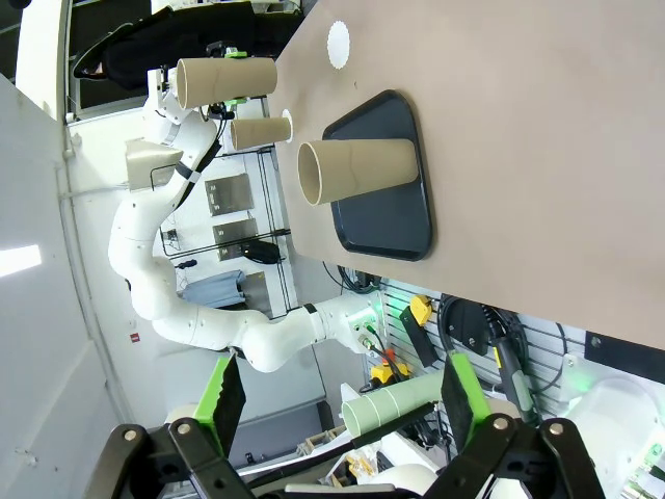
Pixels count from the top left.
Find the true width of the cup at column 338, row 171.
[A] 1.0 cm
[B] 3.8 cm
[C] 2.0 cm
[D] 7.3 cm
D
Tell me how long the cup at column 338, row 171 is, end to end.
[A] 35.7 cm
[B] 16.6 cm
B
How far is the cup at column 338, row 171 from where the picture was taken?
[A] 45.8 cm
[B] 88.5 cm
A
